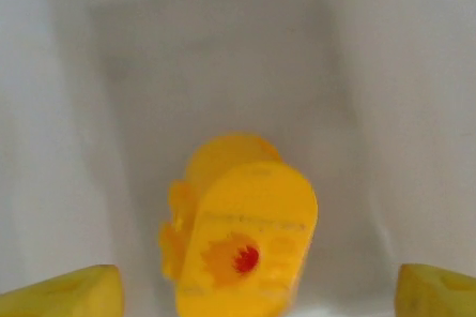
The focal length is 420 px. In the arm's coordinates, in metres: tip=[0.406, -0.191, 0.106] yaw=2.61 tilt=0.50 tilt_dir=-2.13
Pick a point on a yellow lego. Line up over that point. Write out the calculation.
Yellow lego: pixel (240, 245)
Spot straight below the gripper: (257, 277)
Error right in the picture ≈ -0.005 m
Error up in the picture ≈ 0.008 m
Picture right, in the arm's axes = (cos(yaw), sin(yaw)) = (cos(2.61), sin(2.61)) = (-0.862, 0.507)
Picture up, in the arm's axes = (-sin(yaw), cos(yaw)) = (-0.507, -0.862)
Move = error right · picture right + error up · picture up = -0.005 · (-0.862, 0.507) + 0.008 · (-0.507, -0.862) = (0.000, -0.009) m
New position = tip + move = (0.406, -0.191) + (0.000, -0.009) = (0.406, -0.200) m
Length of the move = √(0.000² + (-0.009)²) = 0.009 m
Lined up already (within 0.02 m)? 0.009 < 0.02, so yes
